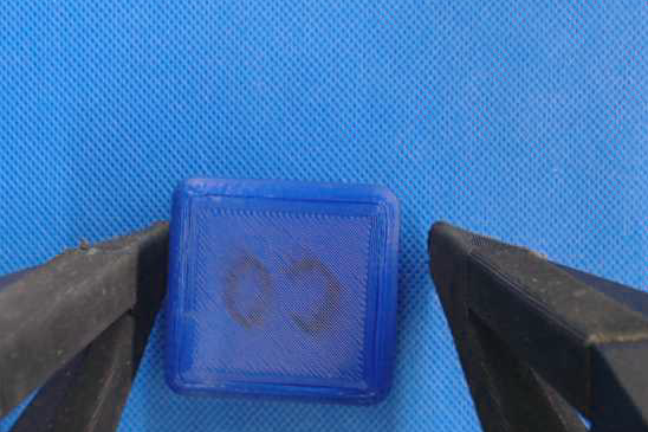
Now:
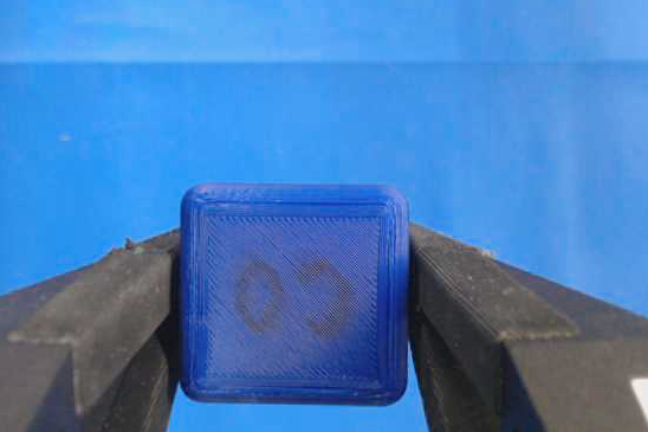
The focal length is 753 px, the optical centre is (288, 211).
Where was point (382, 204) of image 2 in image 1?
moved
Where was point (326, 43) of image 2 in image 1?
out of view
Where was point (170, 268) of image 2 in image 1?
on the gripper
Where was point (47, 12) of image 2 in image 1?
out of view
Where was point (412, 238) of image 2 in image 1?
moved
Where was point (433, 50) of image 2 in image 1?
out of view
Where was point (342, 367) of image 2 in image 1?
moved
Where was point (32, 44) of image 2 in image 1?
out of view
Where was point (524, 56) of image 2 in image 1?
out of view
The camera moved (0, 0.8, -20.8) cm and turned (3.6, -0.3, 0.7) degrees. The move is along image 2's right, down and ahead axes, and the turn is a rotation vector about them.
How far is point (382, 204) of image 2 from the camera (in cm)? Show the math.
Same point in image 1: it moved, so can't triangulate
Depth by eye: about 13.6 cm
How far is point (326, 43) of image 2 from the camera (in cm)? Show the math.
Same point in image 1: out of view, so can't triangulate
Depth by eye: about 38.5 cm
